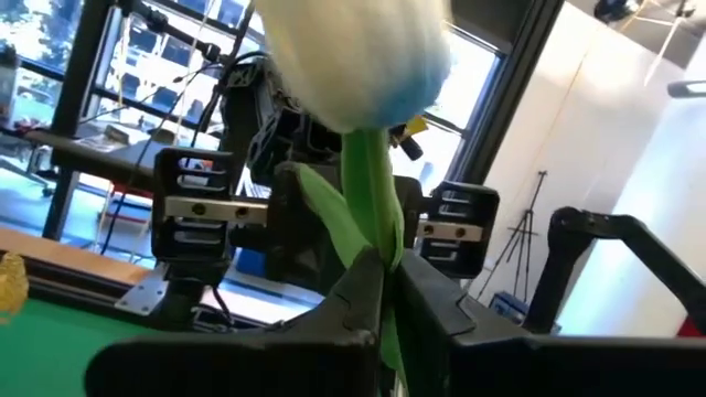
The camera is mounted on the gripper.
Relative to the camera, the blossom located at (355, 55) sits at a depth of 82 mm.
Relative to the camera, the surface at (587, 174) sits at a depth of 3511 mm.
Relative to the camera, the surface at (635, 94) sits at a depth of 3328 mm.
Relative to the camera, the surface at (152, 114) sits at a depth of 3098 mm.
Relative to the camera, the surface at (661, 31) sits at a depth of 3194 mm.
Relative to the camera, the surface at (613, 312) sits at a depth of 2970 mm.
